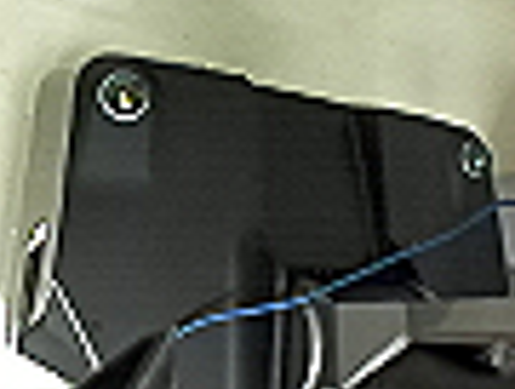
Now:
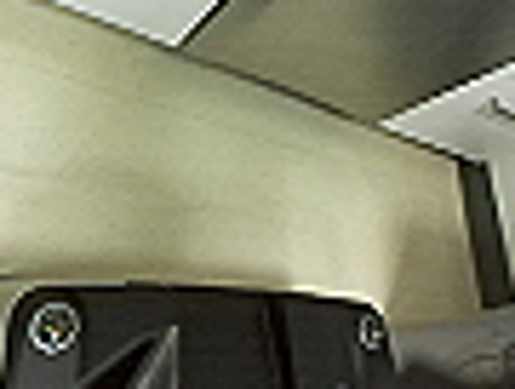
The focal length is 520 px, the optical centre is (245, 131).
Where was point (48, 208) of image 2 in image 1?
[119, 11]
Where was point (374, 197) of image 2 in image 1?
[477, 41]
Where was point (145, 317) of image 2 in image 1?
[225, 104]
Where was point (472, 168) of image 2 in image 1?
out of view
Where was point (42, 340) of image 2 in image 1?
[111, 106]
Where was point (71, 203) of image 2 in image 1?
[143, 8]
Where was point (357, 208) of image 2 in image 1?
[457, 51]
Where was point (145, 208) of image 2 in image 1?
[222, 23]
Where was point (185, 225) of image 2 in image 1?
[265, 47]
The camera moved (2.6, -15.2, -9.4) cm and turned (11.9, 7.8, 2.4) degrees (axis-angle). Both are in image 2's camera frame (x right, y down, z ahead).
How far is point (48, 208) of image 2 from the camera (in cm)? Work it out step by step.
Match in image 1: (119, 11)
Lens distortion: small
Corrected for the turn = (119, 11) rotated by (-11.9, -7.8, -2.4) degrees = (42, 125)
Parallax in y = 125 − 208 = -83 px
Pixels from centre = 125 − 131 = -6 px
Depth = (focal length × move down − pixels from centre × move ahead) / parallax = (520 × (-15.2) − (-6) × (-9.4)) / (-83) = (-7904 − 56.4) / (-83) = -7960.4 / (-83) = 95.9 cm
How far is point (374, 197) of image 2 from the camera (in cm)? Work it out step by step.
Match in image 1: (477, 41)
Lens distortion: small
Corrected for the turn = (477, 41) rotated by (-11.9, -7.8, -2.4) degrees = (392, 144)
Parallax in y = 144 − 197 = -53 px
Pixels from centre = 144 − 131 = 13 px
Depth = (focal length × move down − pixels from centre × move ahead) / parallax = (520 × (-15.2) − 13 × (-9.4)) / (-53) = (-7904 − (-122.2)) / (-53) = -7781.8 / (-53) = 146.8 cm
